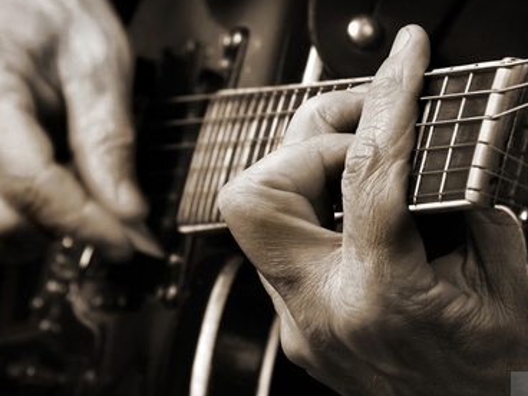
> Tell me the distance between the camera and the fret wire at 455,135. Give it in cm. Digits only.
59.6
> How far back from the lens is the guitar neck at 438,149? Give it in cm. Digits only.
60.1
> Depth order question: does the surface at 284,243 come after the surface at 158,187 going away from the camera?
no
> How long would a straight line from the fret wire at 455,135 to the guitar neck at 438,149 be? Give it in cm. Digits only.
0.9
